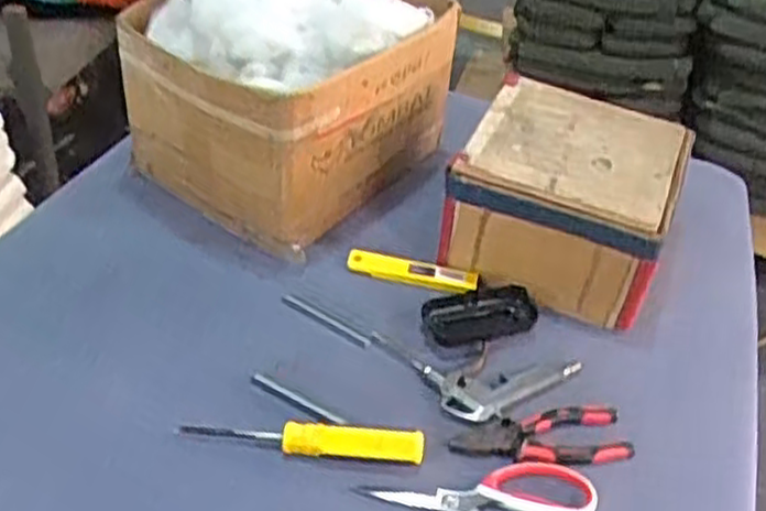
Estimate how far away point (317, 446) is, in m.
0.67
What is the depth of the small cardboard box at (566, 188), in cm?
88.6
